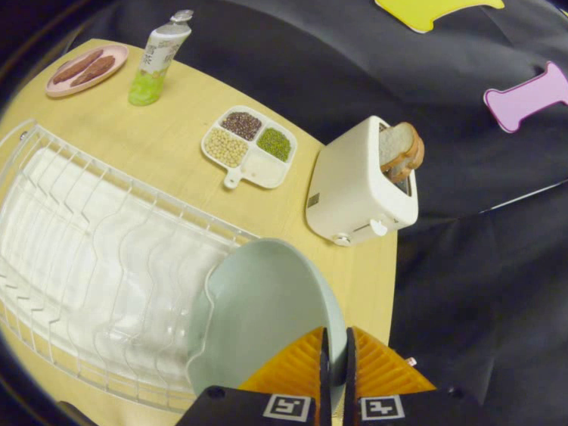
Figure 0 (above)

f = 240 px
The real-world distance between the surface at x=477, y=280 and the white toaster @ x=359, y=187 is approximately 59.9 cm.
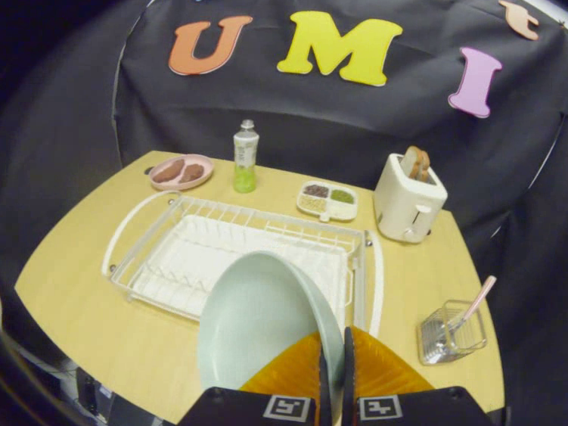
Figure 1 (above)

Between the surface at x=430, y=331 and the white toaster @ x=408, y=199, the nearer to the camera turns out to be the surface at x=430, y=331.
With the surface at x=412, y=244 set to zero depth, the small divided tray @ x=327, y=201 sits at 11.9 cm.
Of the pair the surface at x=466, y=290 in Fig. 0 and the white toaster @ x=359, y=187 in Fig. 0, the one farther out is the surface at x=466, y=290 in Fig. 0.
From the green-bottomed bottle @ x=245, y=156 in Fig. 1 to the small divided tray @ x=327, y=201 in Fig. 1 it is 26.5 cm.
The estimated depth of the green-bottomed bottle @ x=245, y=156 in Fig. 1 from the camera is 59.9 cm.
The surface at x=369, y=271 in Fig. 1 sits 47.2 cm from the camera.
